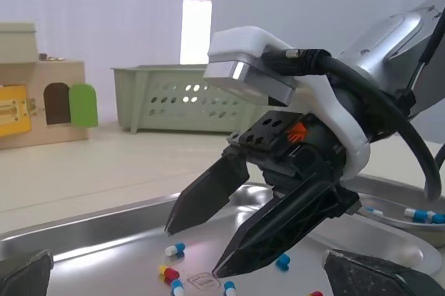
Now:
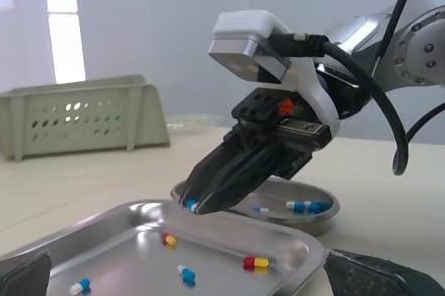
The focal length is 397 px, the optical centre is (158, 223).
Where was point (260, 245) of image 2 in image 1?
[366, 245]
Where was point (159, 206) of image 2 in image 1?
[264, 190]
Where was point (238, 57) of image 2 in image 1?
moved
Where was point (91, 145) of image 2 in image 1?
[204, 126]
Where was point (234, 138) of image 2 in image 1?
moved
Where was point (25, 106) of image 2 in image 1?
[148, 81]
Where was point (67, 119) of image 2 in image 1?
[185, 99]
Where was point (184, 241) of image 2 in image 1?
hidden
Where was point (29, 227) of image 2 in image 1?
[135, 191]
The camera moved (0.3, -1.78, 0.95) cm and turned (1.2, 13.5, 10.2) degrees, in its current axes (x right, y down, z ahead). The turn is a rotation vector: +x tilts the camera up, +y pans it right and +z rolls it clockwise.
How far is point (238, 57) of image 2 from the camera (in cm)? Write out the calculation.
Match in image 1: it moved, so can't triangulate
Depth ~ 24.5 cm
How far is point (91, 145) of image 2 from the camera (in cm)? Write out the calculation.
Match in image 1: (204, 126)
Lens distortion: small
Without the rotation = (204, 126) rotated by (-1.2, -13.5, -10.2) degrees = (93, 136)
Parallax in y = 136 - 145 = -9 px, too small to triangulate
Depth ~ 72.0 cm
